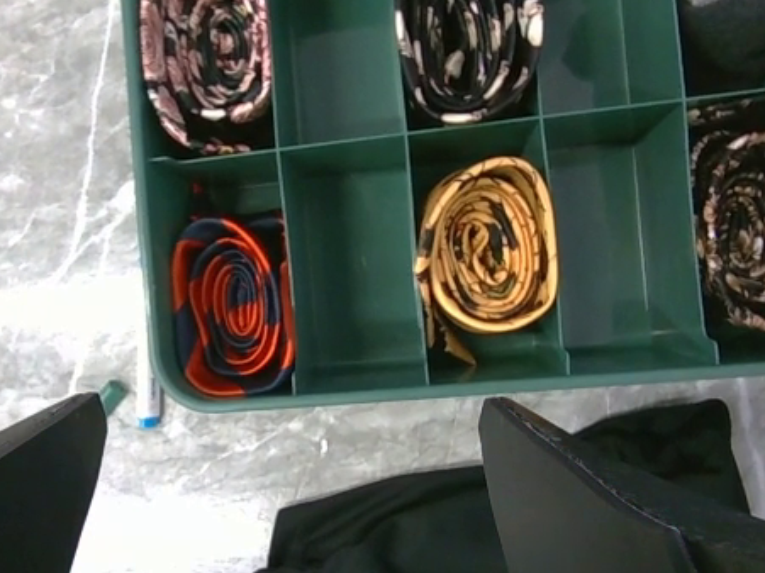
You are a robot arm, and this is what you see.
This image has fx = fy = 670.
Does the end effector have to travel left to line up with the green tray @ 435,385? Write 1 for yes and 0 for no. 0
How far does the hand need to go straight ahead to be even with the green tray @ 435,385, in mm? 84
